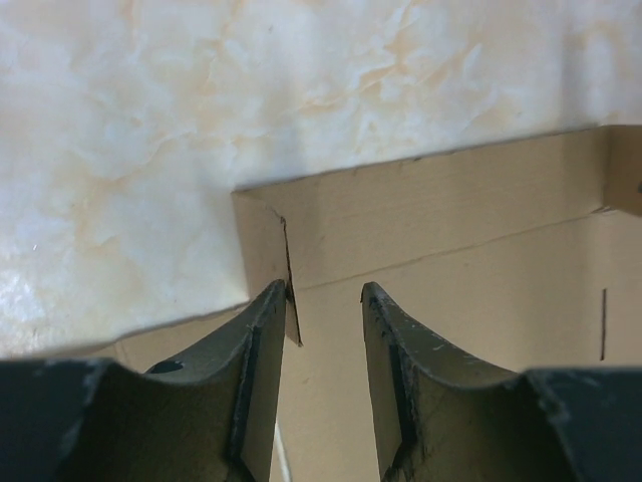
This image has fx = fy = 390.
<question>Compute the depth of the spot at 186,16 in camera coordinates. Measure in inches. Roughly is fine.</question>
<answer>7 inches</answer>
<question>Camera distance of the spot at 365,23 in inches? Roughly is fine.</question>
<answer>8 inches</answer>
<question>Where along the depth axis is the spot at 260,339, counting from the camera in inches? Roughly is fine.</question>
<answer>4 inches</answer>
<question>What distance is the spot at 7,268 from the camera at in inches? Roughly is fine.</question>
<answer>7 inches</answer>
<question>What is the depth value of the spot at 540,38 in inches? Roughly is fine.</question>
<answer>9 inches</answer>
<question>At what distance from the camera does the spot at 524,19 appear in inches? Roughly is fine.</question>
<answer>9 inches</answer>
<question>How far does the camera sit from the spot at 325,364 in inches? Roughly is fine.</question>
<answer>9 inches</answer>
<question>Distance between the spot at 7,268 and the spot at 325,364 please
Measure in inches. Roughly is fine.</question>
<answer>6 inches</answer>
